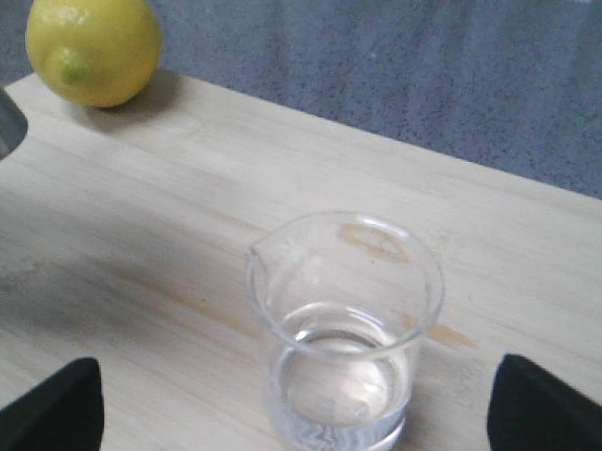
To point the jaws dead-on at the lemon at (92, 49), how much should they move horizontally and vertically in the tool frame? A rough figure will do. 10 cm to the left, then 7 cm up
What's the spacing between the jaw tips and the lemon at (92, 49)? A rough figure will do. 23 cm
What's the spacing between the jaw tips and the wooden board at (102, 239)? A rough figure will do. 15 cm
